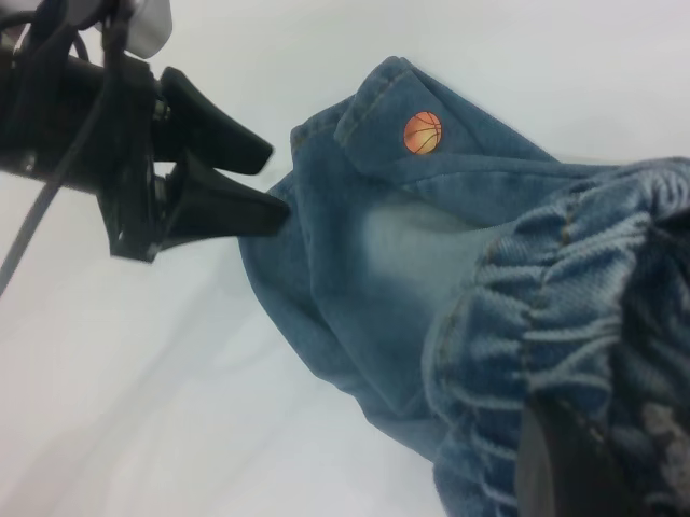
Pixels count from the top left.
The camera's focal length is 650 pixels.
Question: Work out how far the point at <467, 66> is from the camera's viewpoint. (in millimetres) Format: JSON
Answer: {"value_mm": 442}

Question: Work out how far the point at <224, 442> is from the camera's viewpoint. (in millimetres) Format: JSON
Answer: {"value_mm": 490}

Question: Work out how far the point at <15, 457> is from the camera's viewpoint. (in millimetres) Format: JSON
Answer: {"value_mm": 632}

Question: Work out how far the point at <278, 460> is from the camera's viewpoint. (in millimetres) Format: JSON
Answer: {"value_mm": 457}

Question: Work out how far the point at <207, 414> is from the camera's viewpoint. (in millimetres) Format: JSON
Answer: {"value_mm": 509}

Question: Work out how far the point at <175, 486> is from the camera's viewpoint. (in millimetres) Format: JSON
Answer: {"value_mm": 505}

